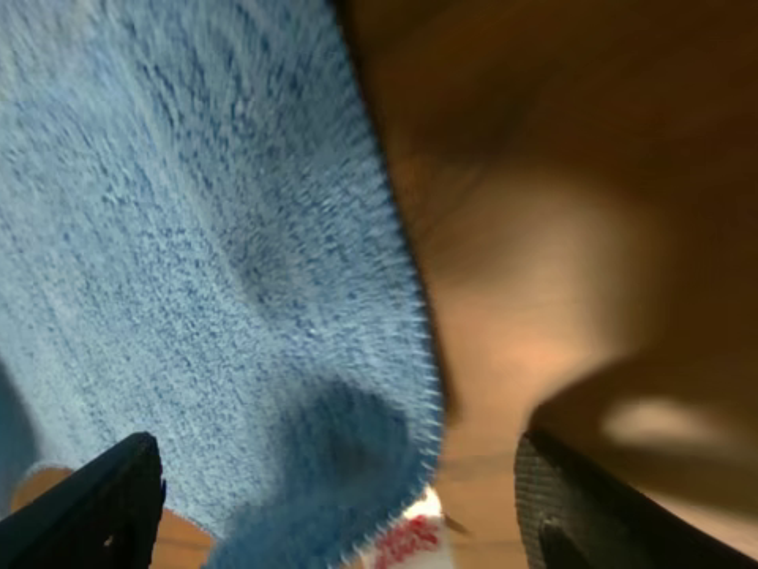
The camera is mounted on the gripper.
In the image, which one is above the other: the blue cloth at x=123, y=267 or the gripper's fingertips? the blue cloth at x=123, y=267
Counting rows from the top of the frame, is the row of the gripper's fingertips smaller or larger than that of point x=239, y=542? smaller
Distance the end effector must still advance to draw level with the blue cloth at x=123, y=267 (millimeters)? 44 mm
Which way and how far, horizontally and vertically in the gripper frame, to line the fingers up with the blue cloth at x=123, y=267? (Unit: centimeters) left: 5.2 cm; up: 2.2 cm
